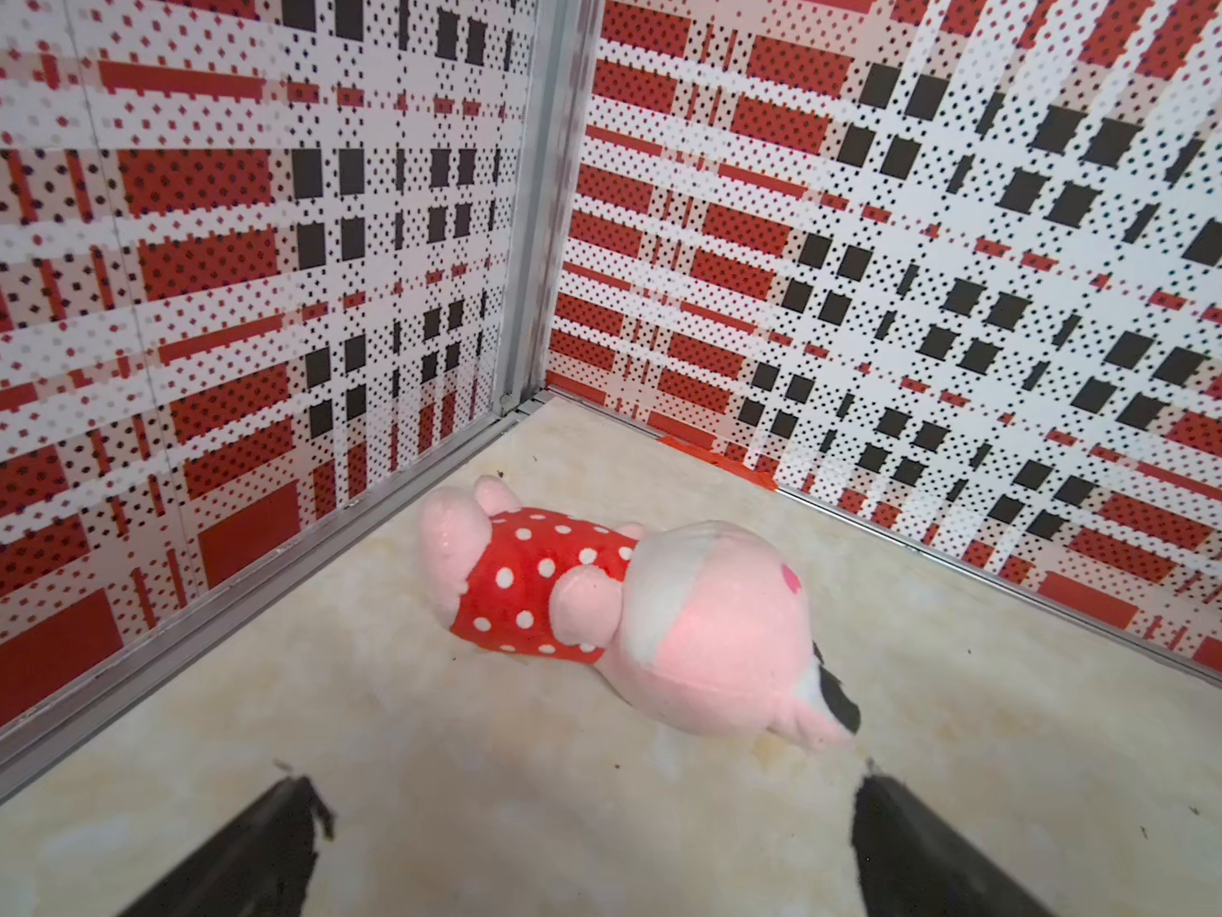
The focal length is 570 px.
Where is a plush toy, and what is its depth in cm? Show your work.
Pixel: (681, 608)
Edges: (425, 572), (816, 648)
Size in pixels = √((816 − 425)² + (648 − 572)²) = 398 px
Actual size ≈ 17.2 cm
Depth = focal length × actual size / size in pixels = 570 × 17.2 / 398 = 24.6 cm
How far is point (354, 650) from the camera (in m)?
0.275
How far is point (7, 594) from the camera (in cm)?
24.1
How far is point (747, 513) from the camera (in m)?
0.441
